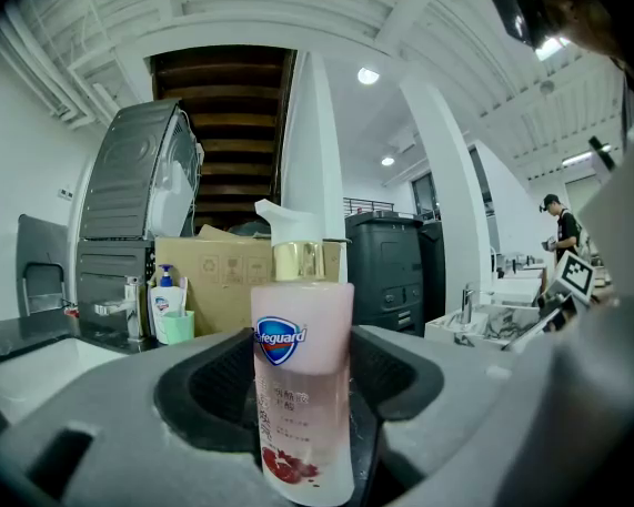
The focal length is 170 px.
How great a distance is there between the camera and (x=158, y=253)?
1.071ft

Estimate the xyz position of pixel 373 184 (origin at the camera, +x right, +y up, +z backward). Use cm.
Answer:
(155.7, 185.0, -425.8)

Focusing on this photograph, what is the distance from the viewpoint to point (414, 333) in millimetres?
951

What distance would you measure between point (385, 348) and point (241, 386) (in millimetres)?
92

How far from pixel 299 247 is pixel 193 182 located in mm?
1262

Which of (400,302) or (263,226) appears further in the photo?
(263,226)

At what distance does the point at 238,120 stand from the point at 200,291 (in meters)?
1.715

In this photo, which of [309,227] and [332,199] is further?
[332,199]

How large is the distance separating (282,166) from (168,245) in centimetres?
194.1

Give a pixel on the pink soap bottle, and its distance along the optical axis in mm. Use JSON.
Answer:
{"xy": [302, 394], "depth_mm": 95}

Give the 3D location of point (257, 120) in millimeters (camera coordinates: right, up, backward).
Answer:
(-567, 1315, -1306)

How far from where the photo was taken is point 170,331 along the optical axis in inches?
9.97

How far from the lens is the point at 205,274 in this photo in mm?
360

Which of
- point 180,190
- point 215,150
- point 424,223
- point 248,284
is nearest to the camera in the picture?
point 248,284

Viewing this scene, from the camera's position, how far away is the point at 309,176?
3.109 feet

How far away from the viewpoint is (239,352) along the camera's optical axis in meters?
0.087

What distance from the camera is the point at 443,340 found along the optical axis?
0.490 m

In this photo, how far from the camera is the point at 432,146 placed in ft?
3.193
